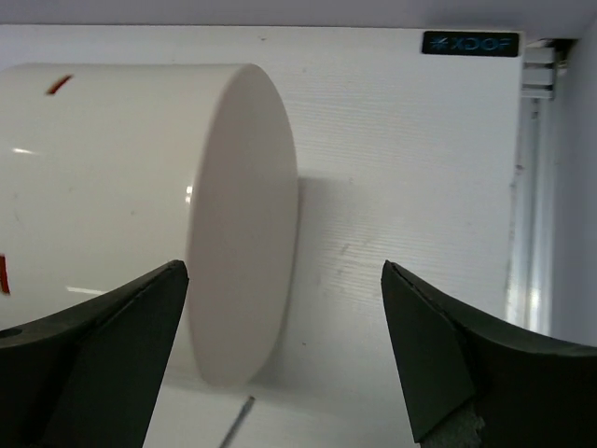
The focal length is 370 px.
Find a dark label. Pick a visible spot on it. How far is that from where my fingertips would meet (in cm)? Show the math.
Where the fingertips would meet: at (283, 270), depth ≈ 14.9 cm
Dark label: at (470, 43), depth ≈ 42.8 cm
Ahead = object depth - fingertip depth = 42.8 - 14.9 = 27.9 cm
Right of the fingertips ≈ 21.0 cm
Down from the fingertips ≈ -23.7 cm
Total distance = √(ahead² + right² + down²) = √(27.9² + 21.0² + (-23.7)²) = 42.2 cm
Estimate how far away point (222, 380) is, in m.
0.225
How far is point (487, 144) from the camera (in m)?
0.394
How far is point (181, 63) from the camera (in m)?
0.510
